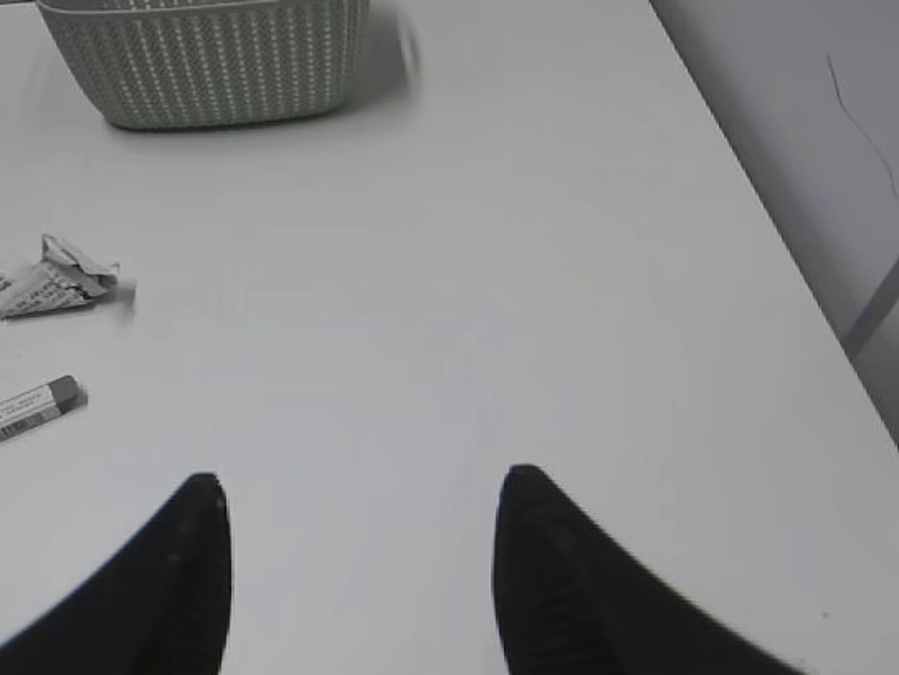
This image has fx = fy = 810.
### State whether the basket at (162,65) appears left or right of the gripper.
left

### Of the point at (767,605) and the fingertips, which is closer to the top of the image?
the fingertips

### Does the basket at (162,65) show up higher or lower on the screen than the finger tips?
higher

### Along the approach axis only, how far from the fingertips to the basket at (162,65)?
424 mm

